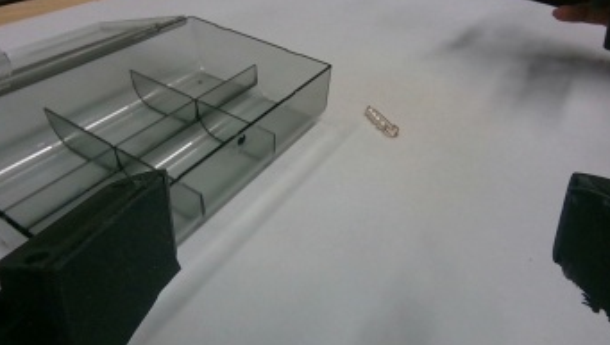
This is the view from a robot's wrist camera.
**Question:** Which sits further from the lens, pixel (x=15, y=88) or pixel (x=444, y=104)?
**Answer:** pixel (x=444, y=104)

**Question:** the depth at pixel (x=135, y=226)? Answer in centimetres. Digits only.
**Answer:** 7.3

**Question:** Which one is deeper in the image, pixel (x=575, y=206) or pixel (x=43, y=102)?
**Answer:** pixel (x=43, y=102)

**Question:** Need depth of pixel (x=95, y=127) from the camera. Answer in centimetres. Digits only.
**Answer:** 25.7

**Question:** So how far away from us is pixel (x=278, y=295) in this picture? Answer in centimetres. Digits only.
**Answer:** 17.9

